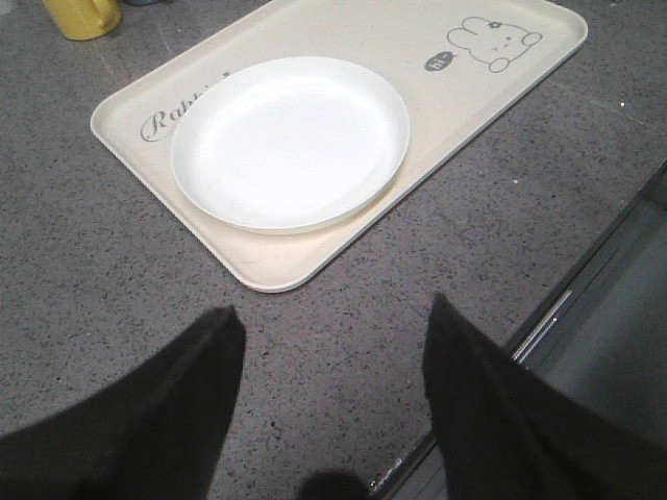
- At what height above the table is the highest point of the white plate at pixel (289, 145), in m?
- Its top is 0.02 m up.
